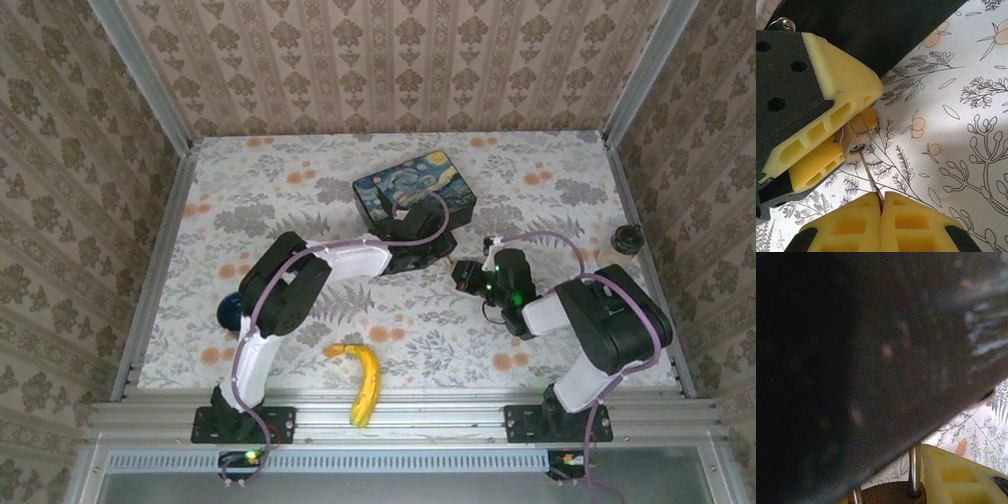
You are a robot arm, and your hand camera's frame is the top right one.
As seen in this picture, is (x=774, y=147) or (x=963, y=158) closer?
(x=774, y=147)

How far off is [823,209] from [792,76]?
13.4cm

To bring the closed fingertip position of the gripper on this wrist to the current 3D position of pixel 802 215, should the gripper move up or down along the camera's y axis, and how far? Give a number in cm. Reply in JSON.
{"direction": "down", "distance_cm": 4.8}

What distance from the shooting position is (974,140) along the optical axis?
0.339ft

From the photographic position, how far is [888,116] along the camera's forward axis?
0.492ft

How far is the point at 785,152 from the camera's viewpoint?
7.6cm

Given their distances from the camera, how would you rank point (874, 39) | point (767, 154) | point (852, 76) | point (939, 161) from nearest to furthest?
point (767, 154), point (852, 76), point (939, 161), point (874, 39)

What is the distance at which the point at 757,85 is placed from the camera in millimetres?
68

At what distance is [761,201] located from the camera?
98 mm

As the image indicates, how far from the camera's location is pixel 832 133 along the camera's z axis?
8.8cm

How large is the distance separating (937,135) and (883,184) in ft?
0.159

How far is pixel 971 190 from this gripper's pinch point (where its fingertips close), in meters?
0.044

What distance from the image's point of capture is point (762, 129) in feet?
0.200

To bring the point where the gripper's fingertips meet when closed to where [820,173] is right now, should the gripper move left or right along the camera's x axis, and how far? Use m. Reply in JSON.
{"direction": "left", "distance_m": 0.034}

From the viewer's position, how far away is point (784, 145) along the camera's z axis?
0.068m

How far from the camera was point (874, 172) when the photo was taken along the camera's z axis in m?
0.143

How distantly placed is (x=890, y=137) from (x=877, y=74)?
2.16 inches

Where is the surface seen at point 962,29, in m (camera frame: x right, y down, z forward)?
(0.050, -0.060, 0.127)

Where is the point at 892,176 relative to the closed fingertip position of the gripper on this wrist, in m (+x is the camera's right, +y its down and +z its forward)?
(0.008, -0.003, 0.038)

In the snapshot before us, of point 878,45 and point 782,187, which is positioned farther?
point 878,45

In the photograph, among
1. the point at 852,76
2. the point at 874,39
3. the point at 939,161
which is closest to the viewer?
the point at 852,76

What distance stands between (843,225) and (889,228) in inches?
0.73

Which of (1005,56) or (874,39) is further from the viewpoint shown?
(874,39)

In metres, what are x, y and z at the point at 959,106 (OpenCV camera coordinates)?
(0.043, -0.011, 0.114)

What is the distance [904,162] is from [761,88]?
0.089m

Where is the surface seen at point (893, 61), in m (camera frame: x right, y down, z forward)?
(0.009, -0.050, 0.158)

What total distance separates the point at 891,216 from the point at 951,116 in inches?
2.70
